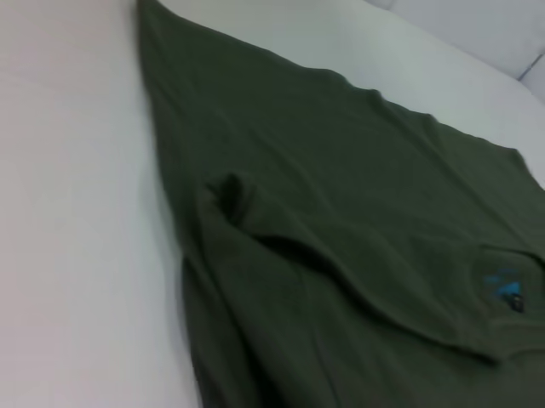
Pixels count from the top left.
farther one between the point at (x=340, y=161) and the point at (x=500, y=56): point at (x=500, y=56)
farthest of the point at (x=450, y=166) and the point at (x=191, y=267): point at (x=450, y=166)
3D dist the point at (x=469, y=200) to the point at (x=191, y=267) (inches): 13.0
